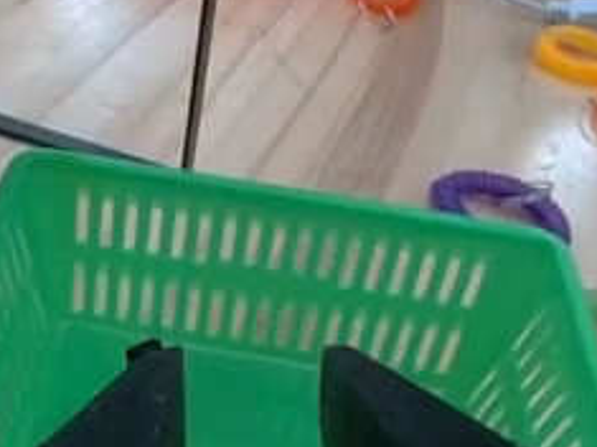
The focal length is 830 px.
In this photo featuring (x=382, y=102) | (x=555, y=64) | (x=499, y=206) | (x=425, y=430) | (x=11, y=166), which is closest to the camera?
(x=425, y=430)

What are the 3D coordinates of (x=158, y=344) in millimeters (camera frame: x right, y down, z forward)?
(-44, 38, 253)

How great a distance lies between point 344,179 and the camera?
347 mm

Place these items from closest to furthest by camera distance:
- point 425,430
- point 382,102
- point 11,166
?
point 425,430, point 11,166, point 382,102

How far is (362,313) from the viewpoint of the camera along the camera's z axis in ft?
0.817

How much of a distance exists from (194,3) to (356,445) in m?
0.404

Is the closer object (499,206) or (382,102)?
(499,206)

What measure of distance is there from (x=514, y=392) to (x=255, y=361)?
3.02 inches

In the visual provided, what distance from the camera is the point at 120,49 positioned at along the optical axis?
405mm

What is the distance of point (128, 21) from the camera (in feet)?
1.415

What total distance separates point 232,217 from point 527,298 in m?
0.084

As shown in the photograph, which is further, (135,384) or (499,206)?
(499,206)

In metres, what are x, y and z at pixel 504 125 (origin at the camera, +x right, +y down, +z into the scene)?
(0.095, -0.046, 0.406)

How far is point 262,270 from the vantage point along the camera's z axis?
24.1 cm

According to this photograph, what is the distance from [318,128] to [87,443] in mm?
311

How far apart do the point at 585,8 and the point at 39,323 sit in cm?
39.2

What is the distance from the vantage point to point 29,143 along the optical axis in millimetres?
330

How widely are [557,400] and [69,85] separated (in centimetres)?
25.6

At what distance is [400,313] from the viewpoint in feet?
0.815

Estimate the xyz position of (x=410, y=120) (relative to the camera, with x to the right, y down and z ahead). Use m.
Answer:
(0.050, -0.047, 0.394)

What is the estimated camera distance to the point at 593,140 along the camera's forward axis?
0.409m

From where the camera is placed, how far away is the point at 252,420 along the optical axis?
0.793 ft

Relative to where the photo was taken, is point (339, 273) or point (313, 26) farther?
point (313, 26)
